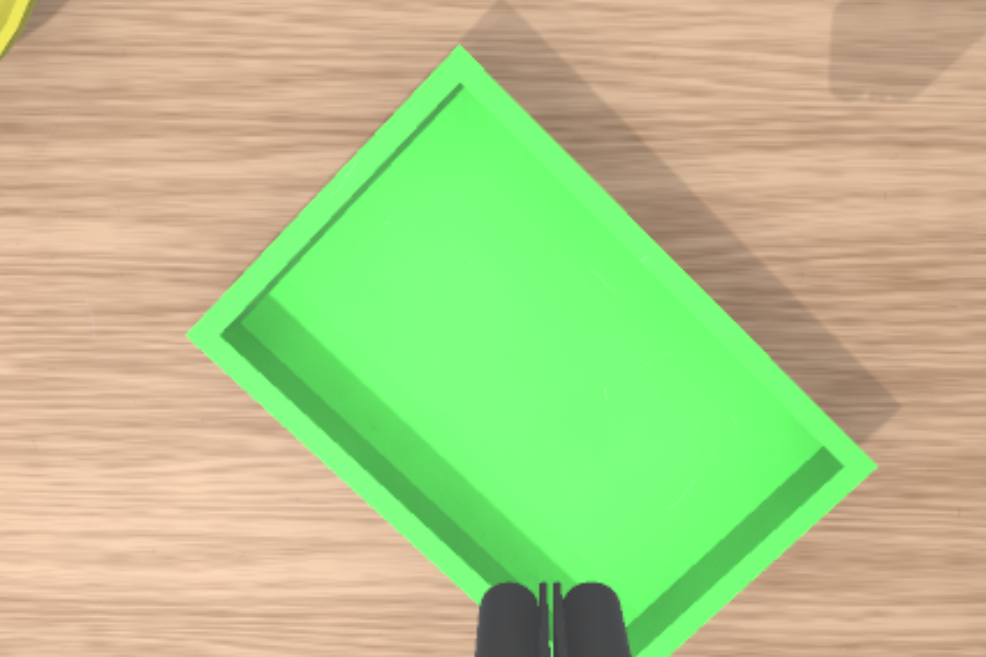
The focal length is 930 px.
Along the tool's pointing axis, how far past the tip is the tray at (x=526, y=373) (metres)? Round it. 0.15
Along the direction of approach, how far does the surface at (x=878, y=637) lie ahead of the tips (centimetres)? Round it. 15
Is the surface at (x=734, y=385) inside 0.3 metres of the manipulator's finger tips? yes
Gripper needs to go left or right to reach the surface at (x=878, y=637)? right
